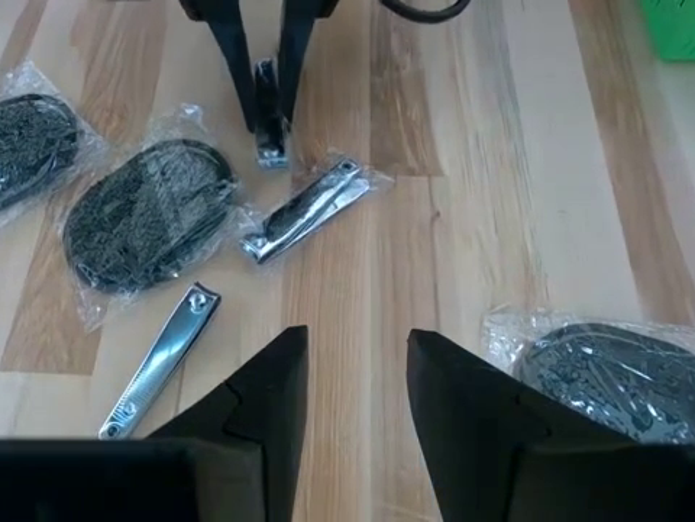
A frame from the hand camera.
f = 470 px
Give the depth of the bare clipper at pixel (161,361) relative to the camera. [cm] 20.9 cm
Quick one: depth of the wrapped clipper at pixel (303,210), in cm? 24.6 cm
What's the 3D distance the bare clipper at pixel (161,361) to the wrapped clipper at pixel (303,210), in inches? 4.0 in
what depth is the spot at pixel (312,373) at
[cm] 22.0 cm
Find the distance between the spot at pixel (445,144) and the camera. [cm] 27.4 cm
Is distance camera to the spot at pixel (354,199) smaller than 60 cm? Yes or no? yes
